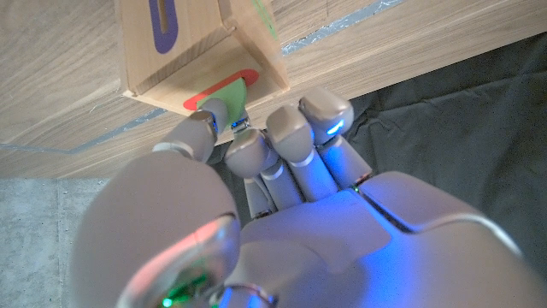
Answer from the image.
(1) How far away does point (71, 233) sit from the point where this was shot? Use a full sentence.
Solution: The estimated depth of point (71, 233) from the camera is 21.8 inches.
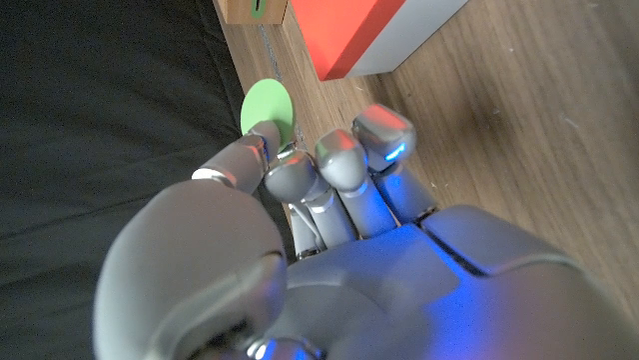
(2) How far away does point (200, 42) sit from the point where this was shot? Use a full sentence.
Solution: The estimated depth of point (200, 42) from the camera is 26.0 inches.
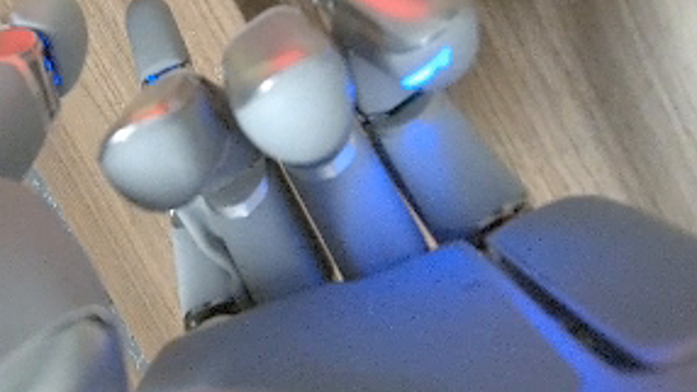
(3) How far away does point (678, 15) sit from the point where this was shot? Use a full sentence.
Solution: The estimated depth of point (678, 15) from the camera is 6.6 inches.
